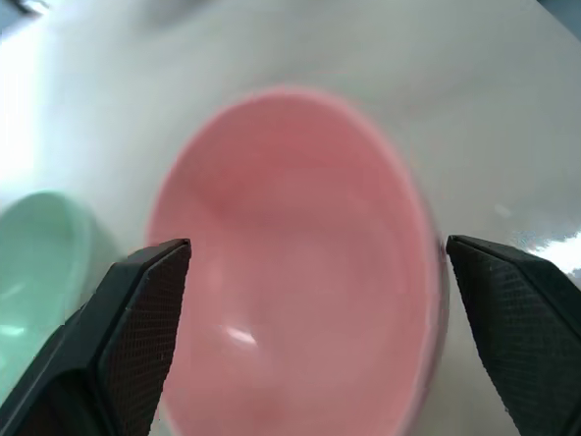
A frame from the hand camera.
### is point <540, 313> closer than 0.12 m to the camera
yes

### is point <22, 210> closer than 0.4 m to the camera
yes

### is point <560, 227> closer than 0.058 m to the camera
no

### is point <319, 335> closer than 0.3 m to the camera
yes

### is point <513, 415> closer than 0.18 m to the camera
yes

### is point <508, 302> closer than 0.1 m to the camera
yes

